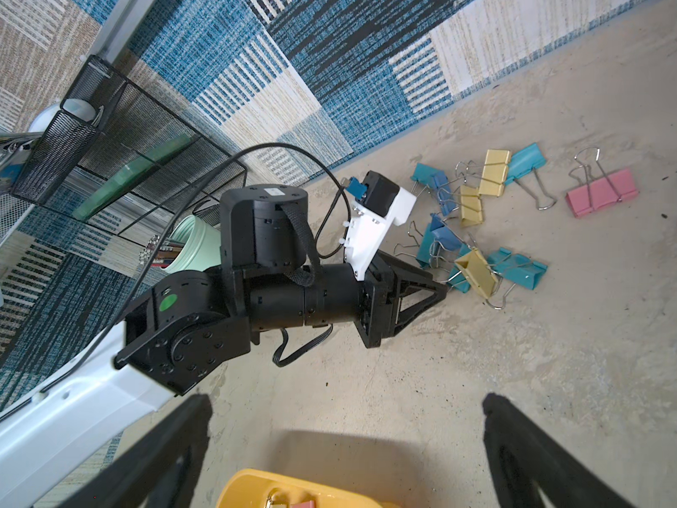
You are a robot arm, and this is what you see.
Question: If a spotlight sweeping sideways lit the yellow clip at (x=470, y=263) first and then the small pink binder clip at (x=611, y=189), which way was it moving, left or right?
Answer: right

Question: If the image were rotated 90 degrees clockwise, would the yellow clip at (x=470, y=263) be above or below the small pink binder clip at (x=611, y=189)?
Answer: above

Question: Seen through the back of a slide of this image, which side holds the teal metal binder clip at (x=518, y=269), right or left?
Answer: left

